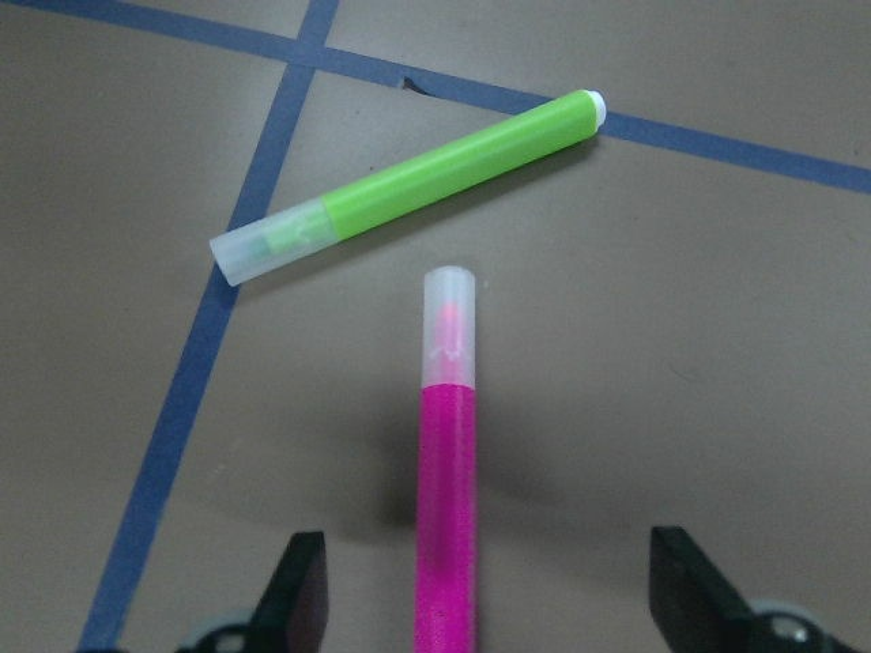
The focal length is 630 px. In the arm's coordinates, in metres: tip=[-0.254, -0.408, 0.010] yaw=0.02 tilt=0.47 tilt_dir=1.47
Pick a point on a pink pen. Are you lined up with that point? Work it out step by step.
Pink pen: pixel (445, 459)
Where the gripper would land: (480, 554)
Error right in the image ≈ -0.009 m
Error up in the image ≈ 0.024 m
Image right, in the arm's axes = (cos(yaw), sin(yaw)) = (cos(0.02), sin(0.02)) = (1.000, 0.020)
Image up, in the arm's axes = (-sin(yaw), cos(yaw)) = (-0.020, 1.000)
Move = error right × image right + error up × image up = -0.009 × (1.000, 0.020) + 0.024 × (-0.020, 1.000) = (-0.009, 0.024) m
New position = tip + move = (-0.254, -0.408) + (-0.009, 0.024) = (-0.263, -0.384) m
Distance to move = √((-0.009)² + 0.024²) = 0.026 m
Lined up (within 0.02 m)? 0.026 ≥ 0.02, so no
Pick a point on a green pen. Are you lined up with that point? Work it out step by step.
Green pen: pixel (346, 211)
Where the gripper would land: (480, 554)
Error right in the image ≈ -0.037 m
Error up in the image ≈ 0.098 m
Image right, in the arm's axes = (cos(yaw), sin(yaw)) = (cos(0.02), sin(0.02)) = (1.000, 0.020)
Image up, in the arm's axes = (-sin(yaw), cos(yaw)) = (-0.020, 1.000)
Move = error right × image right + error up × image up = -0.037 × (1.000, 0.020) + 0.098 × (-0.020, 1.000) = (-0.039, 0.097) m
New position = tip + move = (-0.254, -0.408) + (-0.039, 0.097) = (-0.293, -0.311) m
Distance to move = √((-0.039)² + 0.097²) = 0.105 m
Lined up (within 0.02 m)? 0.105 ≥ 0.02, so no
